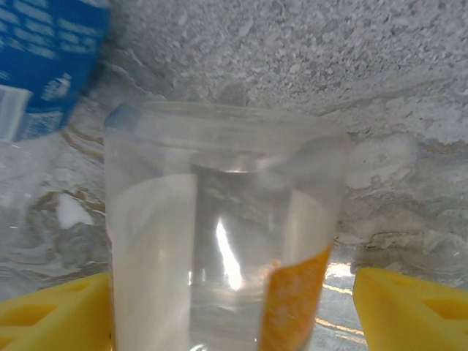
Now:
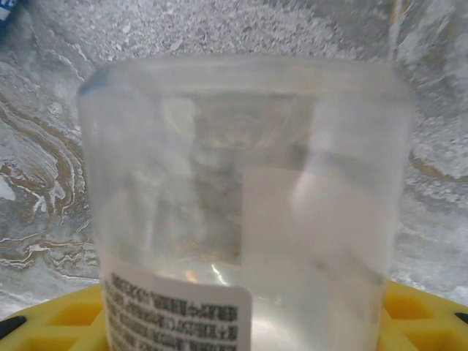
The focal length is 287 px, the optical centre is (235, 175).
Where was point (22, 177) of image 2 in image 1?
[96, 201]
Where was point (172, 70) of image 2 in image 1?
[244, 62]
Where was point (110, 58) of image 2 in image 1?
[167, 59]
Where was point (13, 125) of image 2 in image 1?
[79, 148]
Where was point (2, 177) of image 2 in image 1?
[78, 202]
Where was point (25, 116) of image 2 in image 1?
[89, 138]
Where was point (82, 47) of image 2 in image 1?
[135, 52]
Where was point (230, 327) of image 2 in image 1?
moved
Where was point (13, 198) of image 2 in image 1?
[91, 222]
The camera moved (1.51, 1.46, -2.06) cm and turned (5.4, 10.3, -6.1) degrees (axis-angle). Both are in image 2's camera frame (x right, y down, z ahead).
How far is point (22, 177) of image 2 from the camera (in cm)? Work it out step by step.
Same point in image 1: (96, 201)
Lens distortion: small
Without the rotation = (96, 201) rotated by (-5.4, -10.3, 6.1) degrees = (19, 213)
Shift in y = 213 - 177 = 36 px
Pixels from centre = 213 - 175 = 38 px
Depth = (focal length × move down - pixels from centre × move ahead) / shift = (287 × 1.46 - 38 × (-2.06)) / 36 = (419.02 - (-78.28)) / 36 = 497.3 / 36 = 13.8 cm
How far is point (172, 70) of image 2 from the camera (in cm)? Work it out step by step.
Same point in image 1: (244, 62)
Lens distortion: small
Without the rotation = (244, 62) rotated by (-5.4, -10.3, 6.1) degrees = (203, 90)
Shift in x = 203 - 172 = 31 px
Pixels from centre = 203 - 235 = -32 px
Depth = (focal length × move right - pixels from centre × move ahead) / shift = (287 × 1.51 - (-32) × (-2.06)) / 31 = (433.37 - 65.92) / 31 = 367.45 / 31 = 11.9 cm
